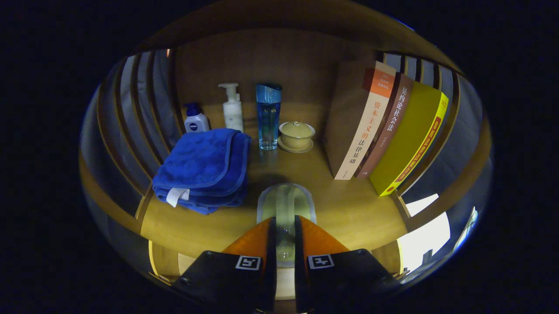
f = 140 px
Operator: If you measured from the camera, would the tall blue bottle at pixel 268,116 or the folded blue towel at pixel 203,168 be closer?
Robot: the folded blue towel
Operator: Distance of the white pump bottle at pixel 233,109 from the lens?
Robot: 286mm
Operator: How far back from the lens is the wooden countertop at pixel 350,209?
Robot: 233mm
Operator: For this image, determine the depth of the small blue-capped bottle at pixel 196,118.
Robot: 286mm
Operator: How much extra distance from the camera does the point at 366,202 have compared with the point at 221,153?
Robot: 34mm
